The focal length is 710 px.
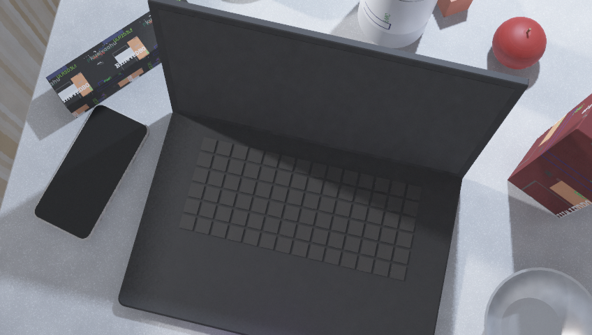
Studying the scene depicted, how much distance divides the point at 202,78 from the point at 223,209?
15.6cm

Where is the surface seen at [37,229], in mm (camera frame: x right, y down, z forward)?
(-300, 72, 817)

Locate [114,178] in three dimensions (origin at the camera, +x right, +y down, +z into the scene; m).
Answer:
(-0.213, 0.013, 0.825)

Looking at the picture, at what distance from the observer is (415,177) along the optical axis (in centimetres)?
82.8

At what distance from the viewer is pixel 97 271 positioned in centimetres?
80.7

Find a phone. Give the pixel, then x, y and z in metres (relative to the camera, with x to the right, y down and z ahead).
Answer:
(91, 172), at (-0.239, 0.006, 0.826)

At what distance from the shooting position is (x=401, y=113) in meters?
0.725

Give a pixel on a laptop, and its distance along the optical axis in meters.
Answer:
(305, 178), 0.824 meters

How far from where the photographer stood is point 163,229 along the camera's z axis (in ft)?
2.649

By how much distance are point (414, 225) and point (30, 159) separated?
45.9cm

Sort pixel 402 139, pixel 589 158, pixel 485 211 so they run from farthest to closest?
pixel 485 211 → pixel 402 139 → pixel 589 158

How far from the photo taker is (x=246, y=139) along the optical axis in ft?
2.741

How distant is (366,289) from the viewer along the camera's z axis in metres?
0.795

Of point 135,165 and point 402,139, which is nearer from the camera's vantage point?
point 402,139

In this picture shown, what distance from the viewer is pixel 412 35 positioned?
85.3 centimetres

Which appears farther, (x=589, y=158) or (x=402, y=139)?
(x=402, y=139)

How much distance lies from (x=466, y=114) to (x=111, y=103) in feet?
1.393

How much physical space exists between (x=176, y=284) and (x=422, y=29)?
1.378 feet

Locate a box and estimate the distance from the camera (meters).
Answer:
(107, 66), 0.824 meters

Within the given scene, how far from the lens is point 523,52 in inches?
32.57
